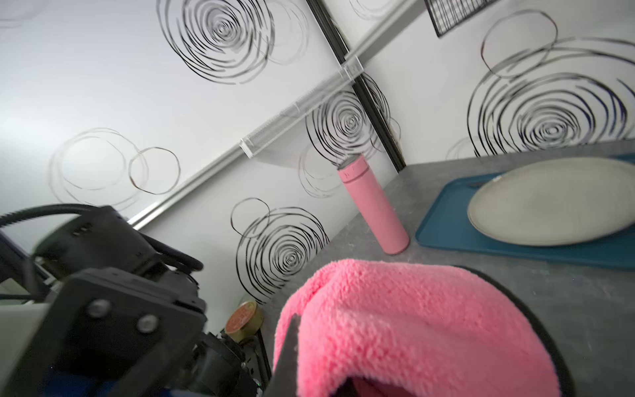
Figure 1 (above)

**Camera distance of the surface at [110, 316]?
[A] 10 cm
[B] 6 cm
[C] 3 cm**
[A] 10 cm

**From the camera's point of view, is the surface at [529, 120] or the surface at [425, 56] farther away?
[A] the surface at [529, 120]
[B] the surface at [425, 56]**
[B] the surface at [425, 56]

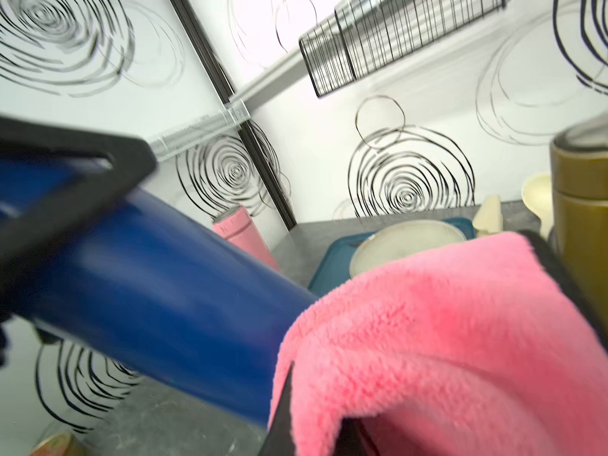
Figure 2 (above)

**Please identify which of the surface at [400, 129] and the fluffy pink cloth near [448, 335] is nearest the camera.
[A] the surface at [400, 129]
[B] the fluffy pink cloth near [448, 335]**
[B] the fluffy pink cloth near [448, 335]

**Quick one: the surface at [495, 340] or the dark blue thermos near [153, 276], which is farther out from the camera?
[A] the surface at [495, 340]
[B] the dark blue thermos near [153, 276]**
[B] the dark blue thermos near [153, 276]

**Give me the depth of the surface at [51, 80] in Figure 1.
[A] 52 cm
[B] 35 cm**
[A] 52 cm

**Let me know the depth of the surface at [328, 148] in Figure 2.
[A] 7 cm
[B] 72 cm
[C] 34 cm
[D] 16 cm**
[B] 72 cm

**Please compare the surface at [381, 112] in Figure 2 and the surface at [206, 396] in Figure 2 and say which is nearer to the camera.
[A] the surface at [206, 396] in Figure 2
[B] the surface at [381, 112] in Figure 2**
[A] the surface at [206, 396] in Figure 2

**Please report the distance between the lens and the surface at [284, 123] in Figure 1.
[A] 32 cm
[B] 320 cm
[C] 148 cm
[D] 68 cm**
[D] 68 cm

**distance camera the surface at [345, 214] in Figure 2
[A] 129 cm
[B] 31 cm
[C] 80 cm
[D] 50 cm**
[C] 80 cm

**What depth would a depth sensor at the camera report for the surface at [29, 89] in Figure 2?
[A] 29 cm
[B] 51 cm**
[B] 51 cm

